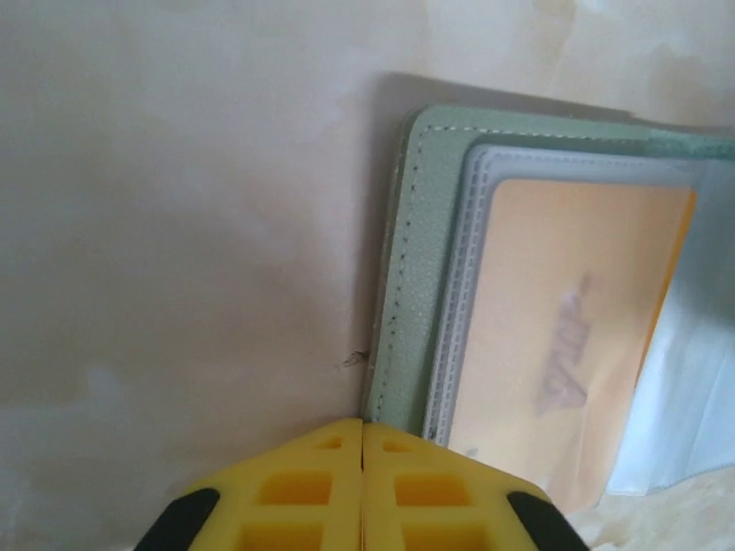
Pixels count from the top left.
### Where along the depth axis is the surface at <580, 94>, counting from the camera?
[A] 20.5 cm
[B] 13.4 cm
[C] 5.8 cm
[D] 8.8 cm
D

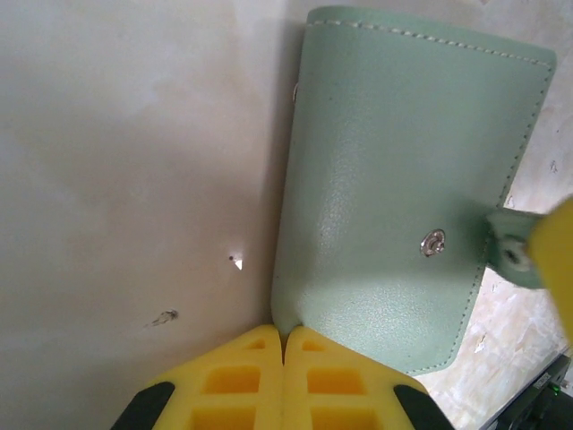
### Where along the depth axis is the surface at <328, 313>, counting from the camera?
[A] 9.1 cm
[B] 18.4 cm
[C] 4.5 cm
A

